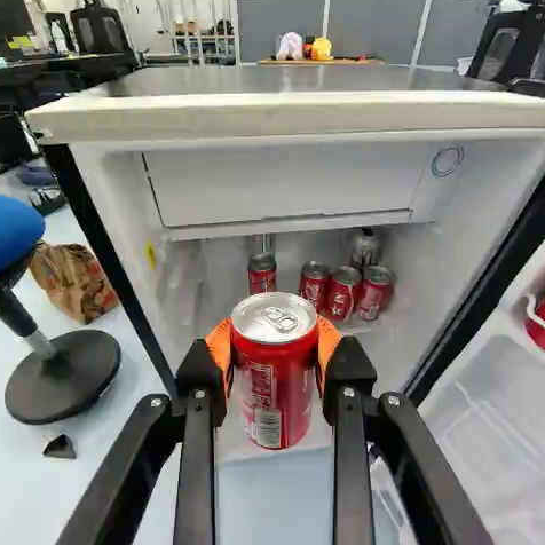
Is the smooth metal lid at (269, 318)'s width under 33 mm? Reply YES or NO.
NO
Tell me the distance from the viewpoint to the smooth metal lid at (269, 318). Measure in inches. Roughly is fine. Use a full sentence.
In this image, the depth of the smooth metal lid at (269, 318) is roughly 7 in.
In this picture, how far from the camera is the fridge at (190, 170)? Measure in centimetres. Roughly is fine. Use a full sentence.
The fridge at (190, 170) has a depth from the camera of 27 cm.
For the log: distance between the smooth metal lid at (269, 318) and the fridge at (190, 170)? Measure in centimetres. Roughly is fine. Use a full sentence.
A straight line from the smooth metal lid at (269, 318) to the fridge at (190, 170) would be 18 cm long.
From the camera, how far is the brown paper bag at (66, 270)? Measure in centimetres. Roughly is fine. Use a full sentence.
The brown paper bag at (66, 270) appears at a camera distance of 97 cm.
